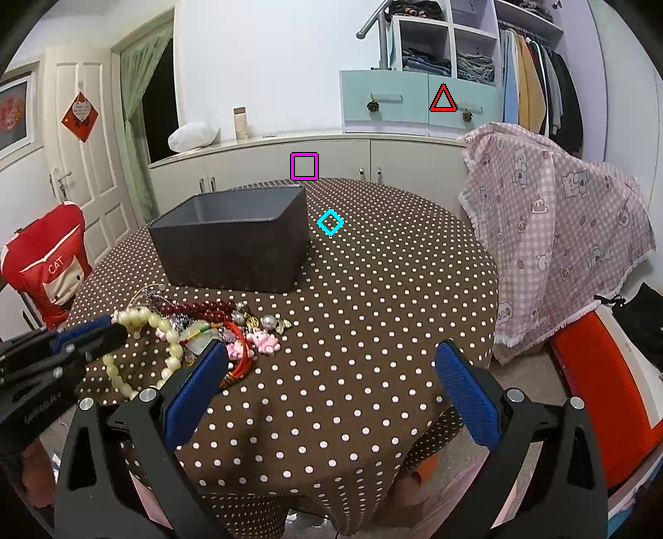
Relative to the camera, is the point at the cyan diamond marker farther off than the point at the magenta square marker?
nope

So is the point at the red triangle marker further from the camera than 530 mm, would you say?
yep

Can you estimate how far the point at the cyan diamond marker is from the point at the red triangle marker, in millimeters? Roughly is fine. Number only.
954

